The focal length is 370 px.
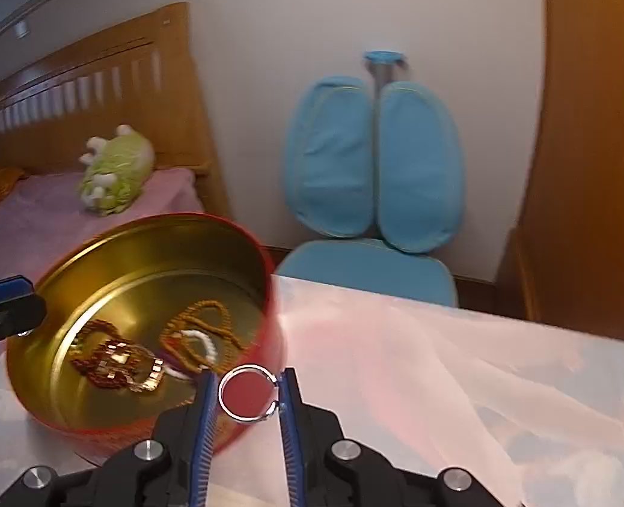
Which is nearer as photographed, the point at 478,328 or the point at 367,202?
the point at 478,328

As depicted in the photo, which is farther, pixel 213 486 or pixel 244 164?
pixel 244 164

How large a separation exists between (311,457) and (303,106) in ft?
2.74

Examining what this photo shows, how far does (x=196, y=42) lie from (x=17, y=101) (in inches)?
42.34

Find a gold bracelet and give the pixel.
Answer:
(127, 366)

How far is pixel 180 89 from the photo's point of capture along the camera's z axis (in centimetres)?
107.8

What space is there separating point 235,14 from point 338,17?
1.047ft

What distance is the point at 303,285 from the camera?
406 millimetres

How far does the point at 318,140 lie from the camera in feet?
2.74

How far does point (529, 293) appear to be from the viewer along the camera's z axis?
2.916ft

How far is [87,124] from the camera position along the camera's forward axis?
1239 millimetres

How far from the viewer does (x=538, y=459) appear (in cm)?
23.1

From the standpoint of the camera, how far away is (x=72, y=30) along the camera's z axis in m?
1.06

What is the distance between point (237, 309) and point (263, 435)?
0.14 m

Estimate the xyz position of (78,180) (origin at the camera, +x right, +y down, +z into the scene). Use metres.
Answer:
(-0.962, -0.333, 1.301)

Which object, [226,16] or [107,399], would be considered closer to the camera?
[107,399]

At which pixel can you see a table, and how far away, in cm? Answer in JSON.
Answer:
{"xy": [457, 369], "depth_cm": 31.1}

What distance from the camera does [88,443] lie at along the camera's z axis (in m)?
0.19

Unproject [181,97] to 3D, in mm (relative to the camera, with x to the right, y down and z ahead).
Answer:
(-410, -529, 1091)

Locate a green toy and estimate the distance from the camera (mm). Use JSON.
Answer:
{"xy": [115, 170], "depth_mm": 956}

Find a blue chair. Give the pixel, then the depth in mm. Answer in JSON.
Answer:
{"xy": [373, 182], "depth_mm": 872}
